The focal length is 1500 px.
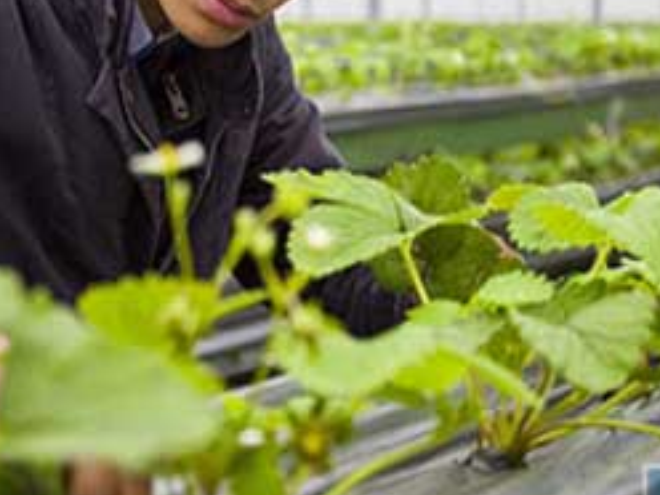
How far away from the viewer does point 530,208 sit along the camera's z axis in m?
1.15

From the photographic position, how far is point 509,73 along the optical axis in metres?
5.87

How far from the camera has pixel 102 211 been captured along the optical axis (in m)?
1.43

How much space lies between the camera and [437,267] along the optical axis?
1.21 m

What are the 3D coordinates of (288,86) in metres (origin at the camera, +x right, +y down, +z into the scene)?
(-0.05, -0.18, 1.64)

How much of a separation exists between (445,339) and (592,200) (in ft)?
1.34

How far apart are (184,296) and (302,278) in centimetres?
16

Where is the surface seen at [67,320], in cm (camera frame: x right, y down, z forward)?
(-11, 3, 60)

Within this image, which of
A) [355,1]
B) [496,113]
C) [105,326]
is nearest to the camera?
[105,326]

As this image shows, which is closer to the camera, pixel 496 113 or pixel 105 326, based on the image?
pixel 105 326

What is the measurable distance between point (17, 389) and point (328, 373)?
211 millimetres

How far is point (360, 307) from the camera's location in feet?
4.76

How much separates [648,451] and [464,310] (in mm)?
171

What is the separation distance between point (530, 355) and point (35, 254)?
507 millimetres

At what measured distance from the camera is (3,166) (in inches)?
53.7

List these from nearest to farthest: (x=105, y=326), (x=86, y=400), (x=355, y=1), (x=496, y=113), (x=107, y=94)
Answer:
(x=86, y=400) → (x=105, y=326) → (x=107, y=94) → (x=496, y=113) → (x=355, y=1)

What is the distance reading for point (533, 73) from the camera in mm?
6127

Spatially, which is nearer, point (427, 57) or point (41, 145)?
point (41, 145)

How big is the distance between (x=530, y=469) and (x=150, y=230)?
55 cm

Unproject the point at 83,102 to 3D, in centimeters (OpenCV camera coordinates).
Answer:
(-23, -14, 138)

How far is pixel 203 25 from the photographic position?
4.29 ft

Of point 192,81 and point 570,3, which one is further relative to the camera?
point 570,3

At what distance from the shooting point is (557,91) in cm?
545
